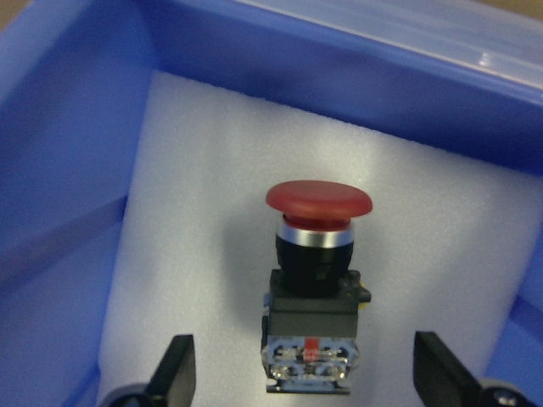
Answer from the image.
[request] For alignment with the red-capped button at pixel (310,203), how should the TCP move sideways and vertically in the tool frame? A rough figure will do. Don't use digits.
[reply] Zero inches right, two inches up.
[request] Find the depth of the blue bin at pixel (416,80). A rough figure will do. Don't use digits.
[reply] Five inches.
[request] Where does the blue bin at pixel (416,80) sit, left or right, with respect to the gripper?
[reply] Right.
